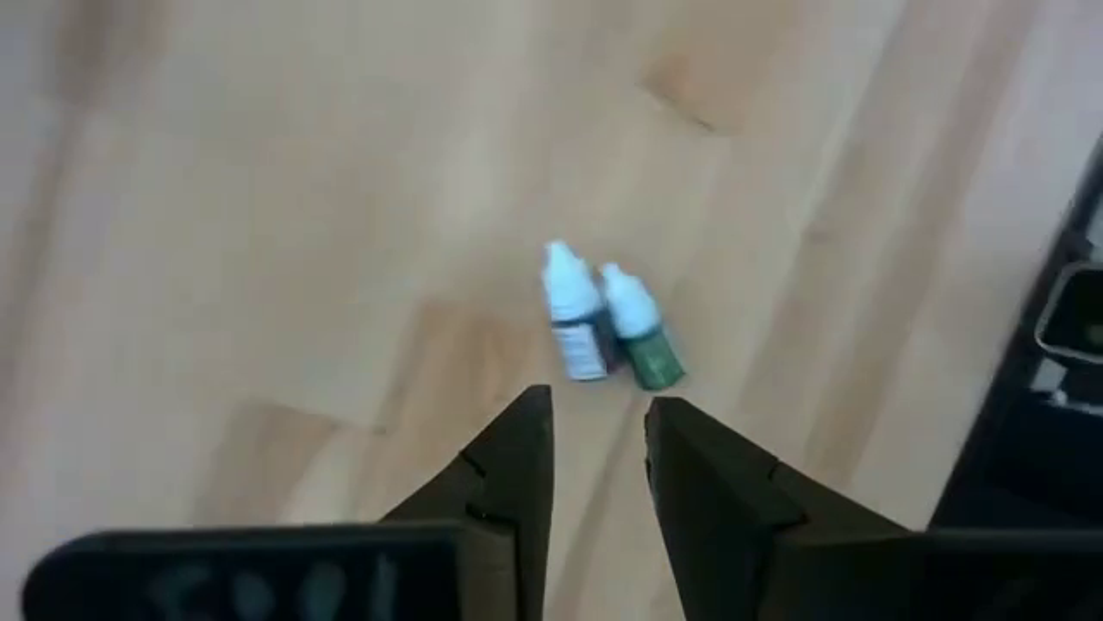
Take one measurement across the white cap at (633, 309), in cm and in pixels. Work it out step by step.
True size ≈ 2.2 cm
Endpoints: (621, 270), (641, 333)
Size in the image = √((641 - 621)² + (333 - 270)²) = 66 px
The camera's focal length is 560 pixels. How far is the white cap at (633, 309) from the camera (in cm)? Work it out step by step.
Depth = focal length · true size / size in the image = 560 · 2.2 / 66 = 18.7 cm
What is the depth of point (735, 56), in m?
0.200
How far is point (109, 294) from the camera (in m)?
0.156
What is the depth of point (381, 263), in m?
0.176
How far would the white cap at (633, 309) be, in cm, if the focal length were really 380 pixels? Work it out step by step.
Depth = focal length · true size / size in the image = 380 · 2.2 / 66 = 12.7 cm
